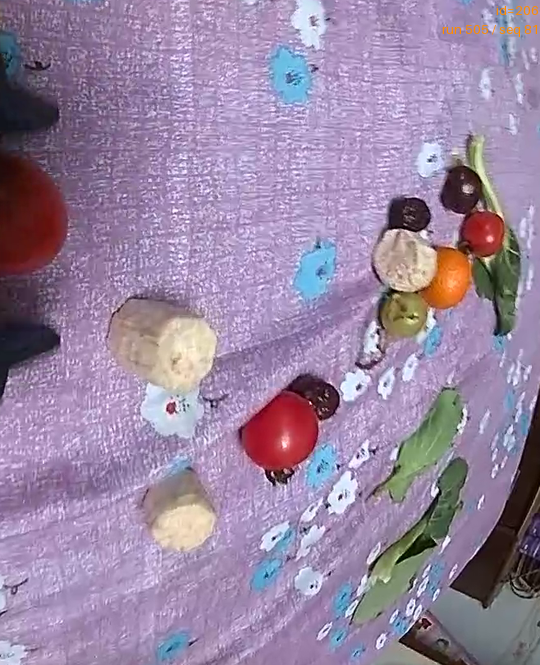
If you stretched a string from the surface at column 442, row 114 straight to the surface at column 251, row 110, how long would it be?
16.2 centimeters
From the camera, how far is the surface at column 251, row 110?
17.5 centimeters
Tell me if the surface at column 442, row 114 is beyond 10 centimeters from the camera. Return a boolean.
True
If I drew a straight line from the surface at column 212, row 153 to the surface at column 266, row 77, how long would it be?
4.0 centimeters
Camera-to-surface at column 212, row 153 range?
16.7 centimeters
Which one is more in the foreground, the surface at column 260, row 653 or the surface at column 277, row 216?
The surface at column 277, row 216
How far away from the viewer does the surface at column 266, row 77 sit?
17.6 centimeters
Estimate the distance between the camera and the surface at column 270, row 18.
16.9 centimeters
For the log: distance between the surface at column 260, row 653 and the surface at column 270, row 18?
37.7 centimeters
